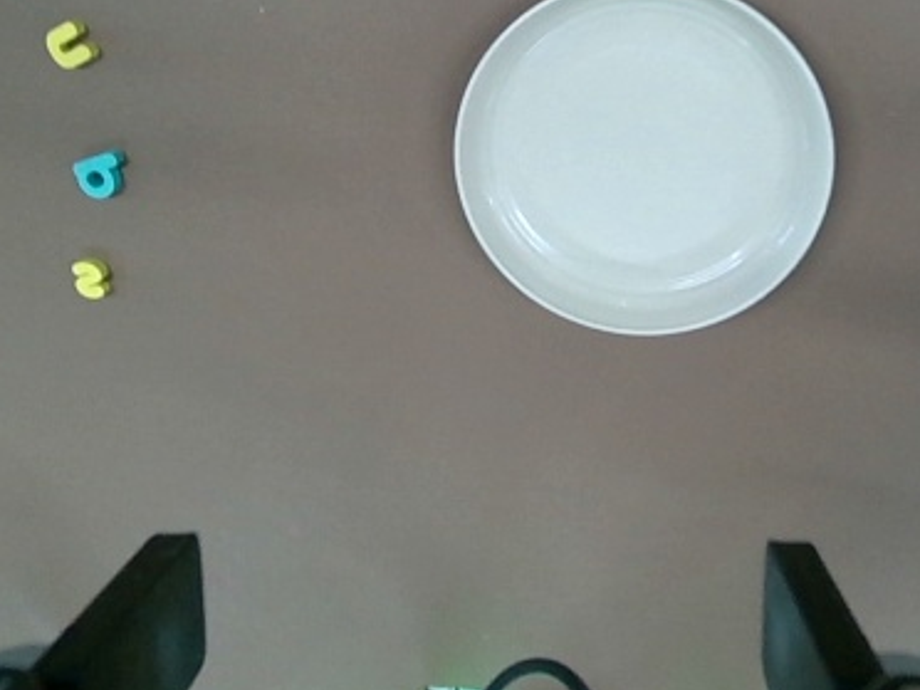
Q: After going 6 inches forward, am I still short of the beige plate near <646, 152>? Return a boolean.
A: true
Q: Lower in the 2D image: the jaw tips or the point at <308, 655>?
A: In the 2D image, the point at <308, 655> appears lower than the jaw tips.
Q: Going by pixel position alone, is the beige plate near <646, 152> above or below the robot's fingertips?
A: The beige plate near <646, 152> appears above the robot's fingertips in the picture.
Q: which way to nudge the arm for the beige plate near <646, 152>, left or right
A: Right, I think.
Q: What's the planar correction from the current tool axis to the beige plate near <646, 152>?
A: You'd move 2.5 inches right and 2.0 inches up.
